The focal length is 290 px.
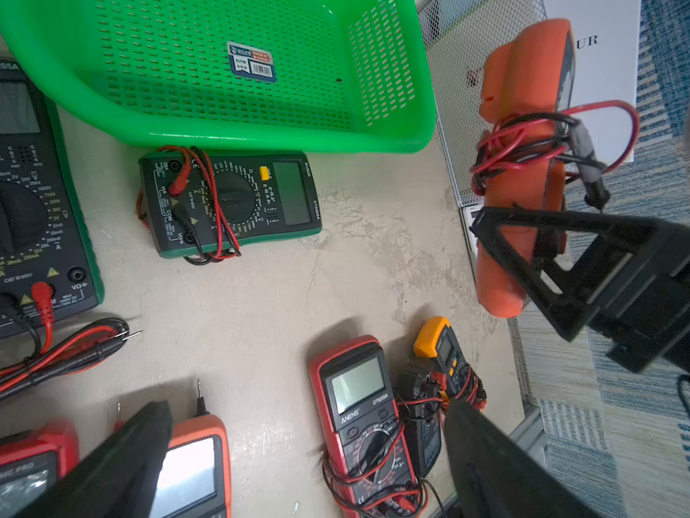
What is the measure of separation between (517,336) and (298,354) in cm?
52.5

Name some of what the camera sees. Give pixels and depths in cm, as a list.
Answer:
- small green multimeter (229, 206): 24.4 cm
- orange multimeter (522, 112): 20.0 cm
- green basket (222, 130): 18.2 cm

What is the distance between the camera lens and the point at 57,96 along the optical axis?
122 mm

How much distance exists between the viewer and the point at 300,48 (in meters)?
0.350

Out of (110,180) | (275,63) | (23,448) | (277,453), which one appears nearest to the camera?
(23,448)

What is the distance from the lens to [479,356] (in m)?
0.533

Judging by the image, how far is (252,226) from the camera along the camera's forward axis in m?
0.257

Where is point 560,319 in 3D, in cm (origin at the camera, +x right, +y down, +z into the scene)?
(12.0, 3.1, 18.1)

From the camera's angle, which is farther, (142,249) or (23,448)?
(142,249)

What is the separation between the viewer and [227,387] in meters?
0.254

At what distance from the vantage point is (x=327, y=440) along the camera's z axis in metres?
0.297

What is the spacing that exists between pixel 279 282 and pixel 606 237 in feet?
0.809

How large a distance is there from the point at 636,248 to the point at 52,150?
0.346 m

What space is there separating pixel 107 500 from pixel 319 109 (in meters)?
0.375

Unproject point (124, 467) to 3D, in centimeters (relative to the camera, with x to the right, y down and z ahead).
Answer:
(-5.3, 4.7, 6.5)

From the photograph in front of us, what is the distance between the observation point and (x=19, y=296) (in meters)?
0.156

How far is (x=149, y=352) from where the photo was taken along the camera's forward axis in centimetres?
21.8
